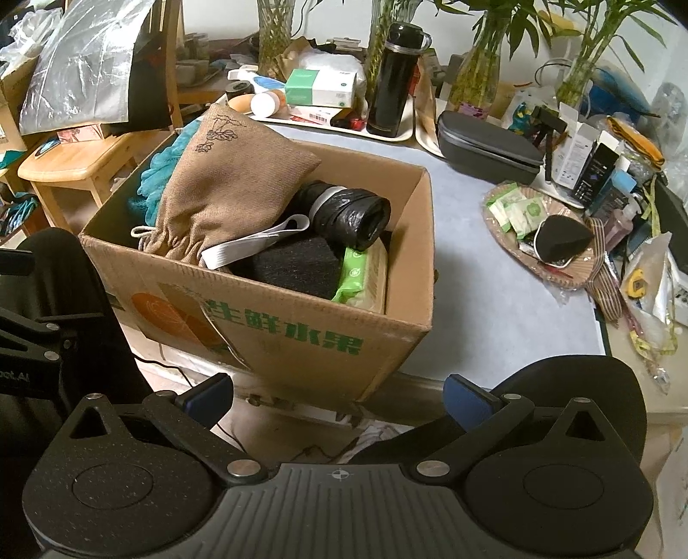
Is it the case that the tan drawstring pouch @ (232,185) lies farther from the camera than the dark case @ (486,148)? No
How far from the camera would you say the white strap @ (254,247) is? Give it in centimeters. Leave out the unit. 23
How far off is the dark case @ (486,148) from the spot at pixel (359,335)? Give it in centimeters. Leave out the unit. 47
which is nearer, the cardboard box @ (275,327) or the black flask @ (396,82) cardboard box
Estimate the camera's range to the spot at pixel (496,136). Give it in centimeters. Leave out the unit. 50
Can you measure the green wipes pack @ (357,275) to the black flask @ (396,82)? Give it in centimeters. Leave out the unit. 44
